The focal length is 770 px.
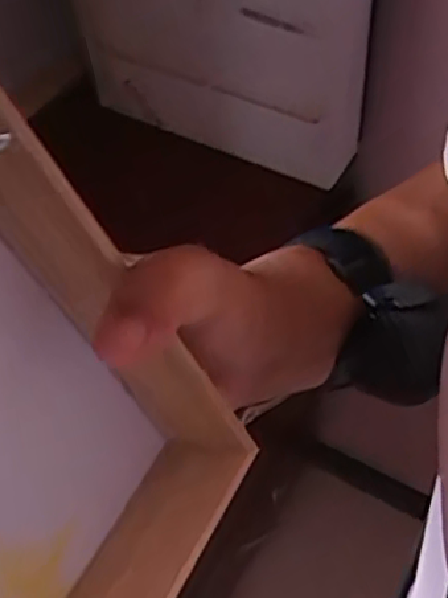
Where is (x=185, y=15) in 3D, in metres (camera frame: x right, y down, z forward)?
(-0.035, -0.260, 0.707)

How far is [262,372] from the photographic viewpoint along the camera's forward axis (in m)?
0.30

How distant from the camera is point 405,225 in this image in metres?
0.36

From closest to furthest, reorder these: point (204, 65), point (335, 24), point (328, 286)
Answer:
point (328, 286)
point (335, 24)
point (204, 65)

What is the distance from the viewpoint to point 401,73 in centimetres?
74.6

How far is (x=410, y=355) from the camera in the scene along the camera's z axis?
311 millimetres

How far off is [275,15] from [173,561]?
53.4 centimetres

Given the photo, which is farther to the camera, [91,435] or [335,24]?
[335,24]

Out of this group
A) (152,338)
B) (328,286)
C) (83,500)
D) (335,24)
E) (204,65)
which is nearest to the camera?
(152,338)

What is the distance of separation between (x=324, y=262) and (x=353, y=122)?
461 millimetres

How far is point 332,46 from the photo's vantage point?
0.68 metres

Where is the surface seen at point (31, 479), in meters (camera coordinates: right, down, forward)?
(-0.063, 0.059, 0.254)

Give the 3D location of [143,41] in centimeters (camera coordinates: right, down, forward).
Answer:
(-7.8, -24.7, 74.2)

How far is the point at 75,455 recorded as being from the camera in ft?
0.88

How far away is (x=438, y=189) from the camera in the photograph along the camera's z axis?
37.7 cm

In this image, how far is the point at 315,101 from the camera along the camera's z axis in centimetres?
70.2

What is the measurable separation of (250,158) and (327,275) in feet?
1.65

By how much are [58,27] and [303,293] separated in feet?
2.00

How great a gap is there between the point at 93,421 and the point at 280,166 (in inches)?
21.74

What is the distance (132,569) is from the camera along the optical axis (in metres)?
0.27

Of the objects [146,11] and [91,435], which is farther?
[146,11]

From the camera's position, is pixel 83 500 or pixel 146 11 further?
pixel 146 11

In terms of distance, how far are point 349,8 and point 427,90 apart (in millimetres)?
143
